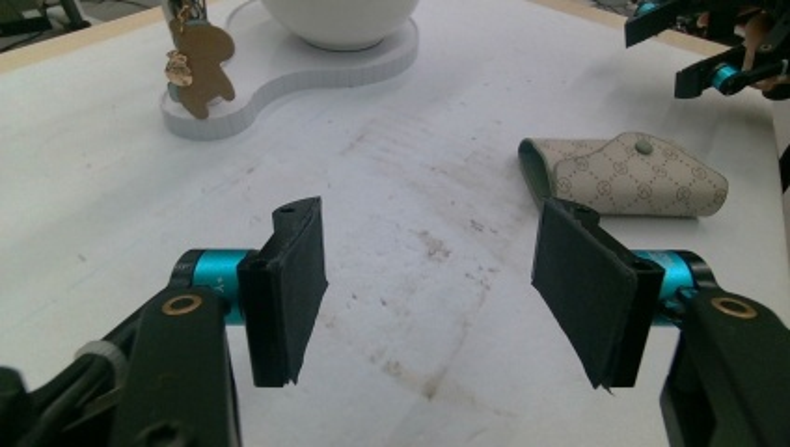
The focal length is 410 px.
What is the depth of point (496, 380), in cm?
17.0
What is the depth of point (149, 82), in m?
0.298
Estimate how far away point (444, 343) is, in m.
0.180
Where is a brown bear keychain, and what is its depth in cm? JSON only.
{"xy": [200, 69], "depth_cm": 23.0}
